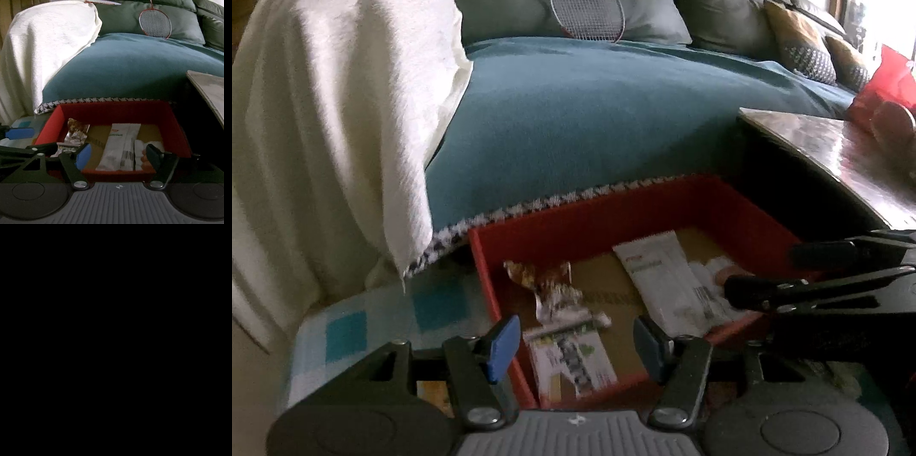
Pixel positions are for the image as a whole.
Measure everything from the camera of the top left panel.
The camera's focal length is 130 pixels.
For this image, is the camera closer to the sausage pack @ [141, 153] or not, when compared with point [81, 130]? yes
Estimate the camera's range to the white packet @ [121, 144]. The white packet @ [121, 144] sits 10.1 inches from the camera.
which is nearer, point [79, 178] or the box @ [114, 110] Comparing point [79, 178] and the box @ [114, 110], the smaller distance from the camera belongs to point [79, 178].
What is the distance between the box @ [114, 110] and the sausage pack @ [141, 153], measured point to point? Taking depth into account, the box @ [114, 110] and the sausage pack @ [141, 153] are 4.9 inches apart.
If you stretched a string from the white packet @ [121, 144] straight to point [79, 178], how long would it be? The segment joining the white packet @ [121, 144] and point [79, 178] has a length of 8.0 inches.
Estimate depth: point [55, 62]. Looking through the camera, point [55, 62] is about 12.6 inches away.
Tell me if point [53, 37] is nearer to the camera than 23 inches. yes
